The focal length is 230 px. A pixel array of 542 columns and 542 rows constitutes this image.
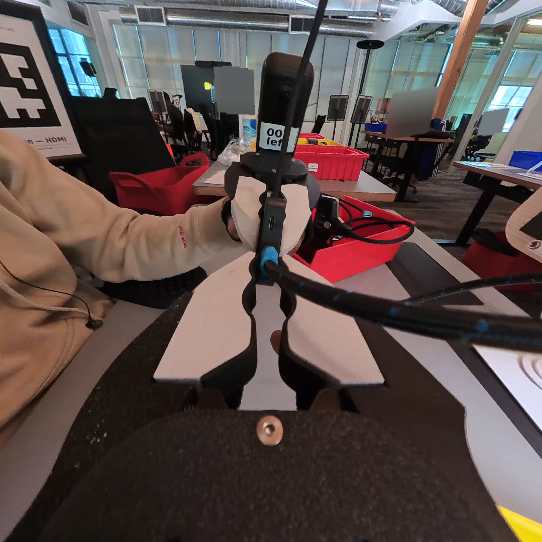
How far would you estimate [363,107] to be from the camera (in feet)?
10.13

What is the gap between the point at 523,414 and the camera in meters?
0.28

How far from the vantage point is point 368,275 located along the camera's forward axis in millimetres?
504

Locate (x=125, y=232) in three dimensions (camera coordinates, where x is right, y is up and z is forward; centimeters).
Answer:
(-24.2, 6.5, 37.8)

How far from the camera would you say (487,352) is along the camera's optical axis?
0.34 metres

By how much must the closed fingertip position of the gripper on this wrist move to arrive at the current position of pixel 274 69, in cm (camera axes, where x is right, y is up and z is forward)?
(0.4, 15.6, 4.1)

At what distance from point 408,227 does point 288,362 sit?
0.53m

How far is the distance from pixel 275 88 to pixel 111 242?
332 mm

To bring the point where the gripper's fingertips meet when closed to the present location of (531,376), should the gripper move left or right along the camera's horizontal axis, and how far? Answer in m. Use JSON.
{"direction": "right", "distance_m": 0.358}

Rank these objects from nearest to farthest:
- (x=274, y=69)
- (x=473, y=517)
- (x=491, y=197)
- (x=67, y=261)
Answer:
(x=473, y=517), (x=274, y=69), (x=67, y=261), (x=491, y=197)

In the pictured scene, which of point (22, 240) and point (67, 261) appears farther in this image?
point (67, 261)

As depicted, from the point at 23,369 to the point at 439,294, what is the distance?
0.64 metres

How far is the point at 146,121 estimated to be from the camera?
111.0 cm

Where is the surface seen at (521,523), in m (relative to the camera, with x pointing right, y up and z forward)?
(0.144, -0.145, 0.131)

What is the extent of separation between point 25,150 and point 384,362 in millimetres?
504

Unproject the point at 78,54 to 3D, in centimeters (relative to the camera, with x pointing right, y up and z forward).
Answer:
(-406.5, 457.8, 480.5)

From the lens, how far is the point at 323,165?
3.054ft

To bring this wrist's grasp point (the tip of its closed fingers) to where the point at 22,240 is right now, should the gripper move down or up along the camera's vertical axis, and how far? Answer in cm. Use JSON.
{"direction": "up", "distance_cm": 3.1}

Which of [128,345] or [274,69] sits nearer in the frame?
[128,345]

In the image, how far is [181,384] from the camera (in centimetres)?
6.2

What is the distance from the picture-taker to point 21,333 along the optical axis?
27.9 centimetres

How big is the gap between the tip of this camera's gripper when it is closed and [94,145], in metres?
1.18

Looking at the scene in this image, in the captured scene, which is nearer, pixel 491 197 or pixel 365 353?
pixel 365 353

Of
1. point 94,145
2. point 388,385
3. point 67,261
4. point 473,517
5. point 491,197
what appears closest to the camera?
point 473,517

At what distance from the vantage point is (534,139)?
3613mm

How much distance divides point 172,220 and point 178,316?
0.33m

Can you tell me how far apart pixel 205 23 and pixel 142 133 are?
599.0 centimetres
